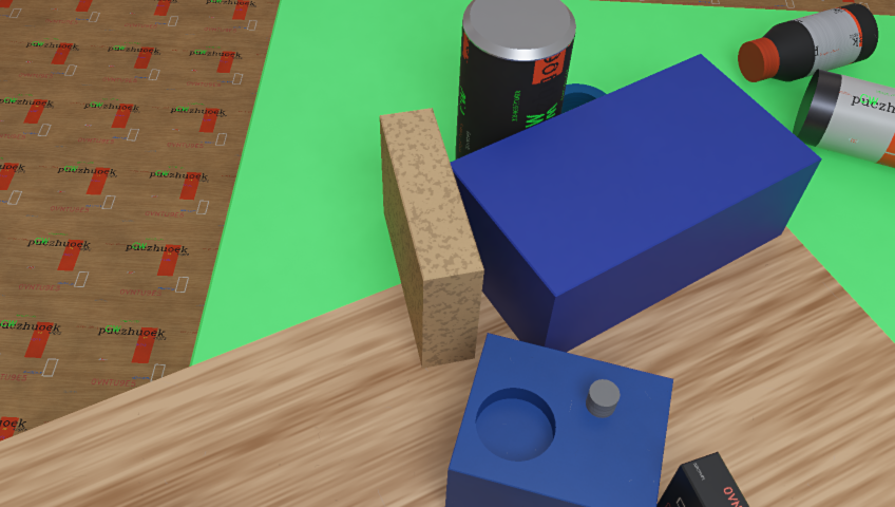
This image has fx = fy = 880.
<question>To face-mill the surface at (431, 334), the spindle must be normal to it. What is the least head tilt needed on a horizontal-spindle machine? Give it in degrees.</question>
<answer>0 degrees</answer>
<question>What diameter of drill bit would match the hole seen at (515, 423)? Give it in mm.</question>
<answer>39 millimeters</answer>
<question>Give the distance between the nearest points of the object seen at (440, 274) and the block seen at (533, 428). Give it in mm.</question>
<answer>15 millimeters</answer>
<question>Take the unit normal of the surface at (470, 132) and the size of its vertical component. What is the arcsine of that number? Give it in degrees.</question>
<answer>0 degrees</answer>
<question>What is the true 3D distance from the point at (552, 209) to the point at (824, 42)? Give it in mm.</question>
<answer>290 millimeters</answer>
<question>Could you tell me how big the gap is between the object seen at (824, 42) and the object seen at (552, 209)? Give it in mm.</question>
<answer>76 millimeters</answer>
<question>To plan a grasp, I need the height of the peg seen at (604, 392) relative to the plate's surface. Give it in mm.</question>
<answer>12 millimeters</answer>
